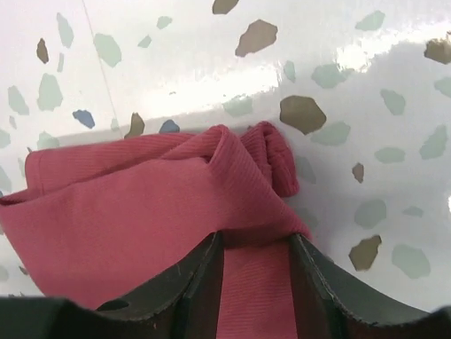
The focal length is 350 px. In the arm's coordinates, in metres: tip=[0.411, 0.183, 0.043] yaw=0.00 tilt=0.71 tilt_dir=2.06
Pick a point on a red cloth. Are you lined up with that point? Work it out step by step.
Red cloth: at (106, 215)
Going straight down, the gripper lands at: (256, 239)
Offset right in the image ≈ -0.082 m
Offset up in the image ≈ 0.002 m
Image right, in the arm's axes = (cos(yaw), sin(yaw)) = (cos(0.00), sin(0.00)) = (1.000, 0.000)
Image up, in the arm's axes = (-sin(yaw), cos(yaw)) = (0.000, 1.000)
Move = offset right × image right + offset up × image up = -0.082 × (1.000, 0.000) + 0.002 × (0.000, 1.000) = (-0.082, 0.002) m
Target = tip + move = (0.411, 0.183) + (-0.082, 0.002) = (0.329, 0.185) m
Distance to move = √((-0.082)² + 0.002²) = 0.082 m
Lined up (within 0.02 m)? 0.082 ≥ 0.02, so no
